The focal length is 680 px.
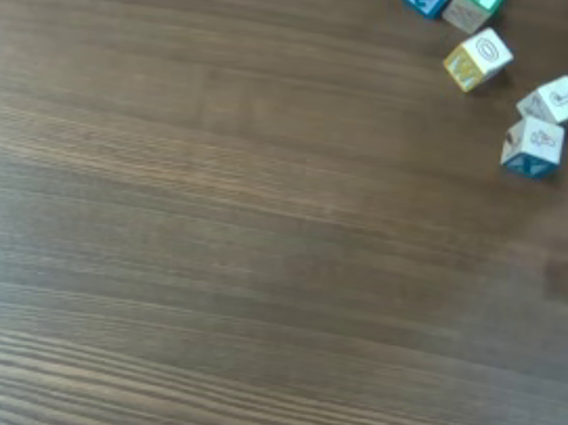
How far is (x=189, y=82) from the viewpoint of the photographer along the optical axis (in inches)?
20.02

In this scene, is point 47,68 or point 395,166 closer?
point 47,68

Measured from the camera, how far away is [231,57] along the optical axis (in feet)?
1.72

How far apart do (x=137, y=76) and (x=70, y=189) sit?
102 millimetres

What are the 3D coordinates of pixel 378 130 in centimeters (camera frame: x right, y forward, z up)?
(6.8, 53.3, 6.1)

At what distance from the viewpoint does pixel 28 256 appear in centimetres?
44.0

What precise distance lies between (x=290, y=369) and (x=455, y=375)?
116 millimetres

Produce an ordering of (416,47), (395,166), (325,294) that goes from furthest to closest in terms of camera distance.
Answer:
(416,47)
(395,166)
(325,294)

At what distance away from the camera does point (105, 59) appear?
498mm

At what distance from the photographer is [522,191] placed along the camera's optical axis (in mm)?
547

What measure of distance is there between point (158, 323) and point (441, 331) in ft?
0.65

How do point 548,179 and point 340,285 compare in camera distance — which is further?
point 548,179

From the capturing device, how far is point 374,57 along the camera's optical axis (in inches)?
21.77

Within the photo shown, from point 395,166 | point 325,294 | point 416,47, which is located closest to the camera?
point 325,294

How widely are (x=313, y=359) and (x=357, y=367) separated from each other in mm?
31

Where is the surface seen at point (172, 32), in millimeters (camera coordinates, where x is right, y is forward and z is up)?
(-86, 518, 137)

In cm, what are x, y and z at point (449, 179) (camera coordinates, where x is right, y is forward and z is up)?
(12.0, 53.5, 2.4)

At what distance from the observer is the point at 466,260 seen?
0.52 m

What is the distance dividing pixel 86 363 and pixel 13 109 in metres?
0.19

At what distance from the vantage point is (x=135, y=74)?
50.0cm

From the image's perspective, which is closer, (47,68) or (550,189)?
(47,68)

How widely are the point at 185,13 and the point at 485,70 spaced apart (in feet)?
0.75

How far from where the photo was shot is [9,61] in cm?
47.9
